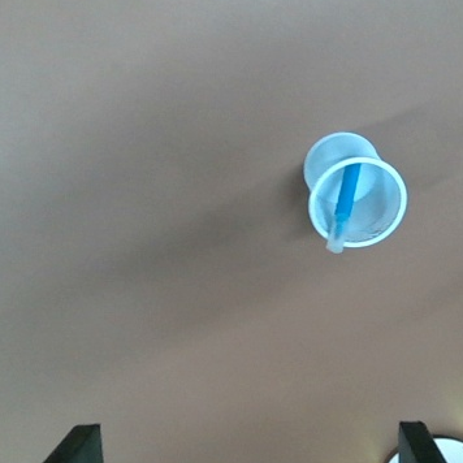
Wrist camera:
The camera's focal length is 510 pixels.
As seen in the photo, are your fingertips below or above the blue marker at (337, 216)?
below
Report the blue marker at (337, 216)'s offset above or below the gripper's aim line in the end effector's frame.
up: 0.053 metres
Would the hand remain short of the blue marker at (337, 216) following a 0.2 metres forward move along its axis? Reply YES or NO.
YES
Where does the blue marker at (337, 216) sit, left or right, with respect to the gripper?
right
